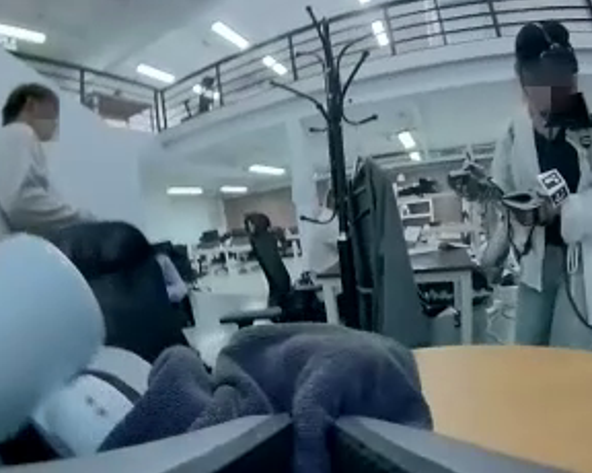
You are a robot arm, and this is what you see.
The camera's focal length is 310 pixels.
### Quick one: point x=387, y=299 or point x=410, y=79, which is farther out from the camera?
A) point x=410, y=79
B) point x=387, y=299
A

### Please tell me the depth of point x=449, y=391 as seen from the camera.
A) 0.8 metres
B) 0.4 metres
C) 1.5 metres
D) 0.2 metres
B

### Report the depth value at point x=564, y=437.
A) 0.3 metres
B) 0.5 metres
A

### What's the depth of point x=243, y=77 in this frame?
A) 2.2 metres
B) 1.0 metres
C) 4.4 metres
C

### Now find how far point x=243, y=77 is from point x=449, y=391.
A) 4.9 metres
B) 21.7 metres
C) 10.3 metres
A

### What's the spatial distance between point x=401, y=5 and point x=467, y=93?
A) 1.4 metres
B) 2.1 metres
A

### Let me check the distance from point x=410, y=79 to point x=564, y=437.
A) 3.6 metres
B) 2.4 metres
A

